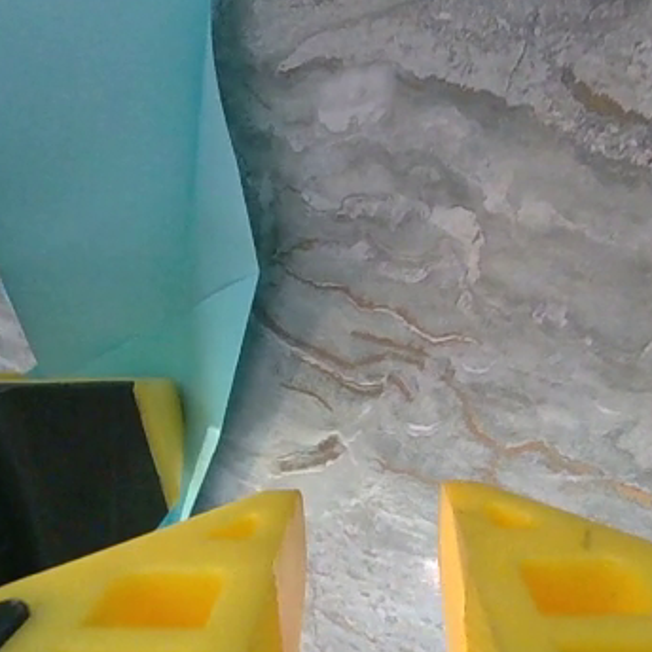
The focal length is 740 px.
1. Approach-axis distance from fingertips to the plane seen at (76, 167), please.
13cm
2. The plane seen at (76, 167): left or right of the hand?
left
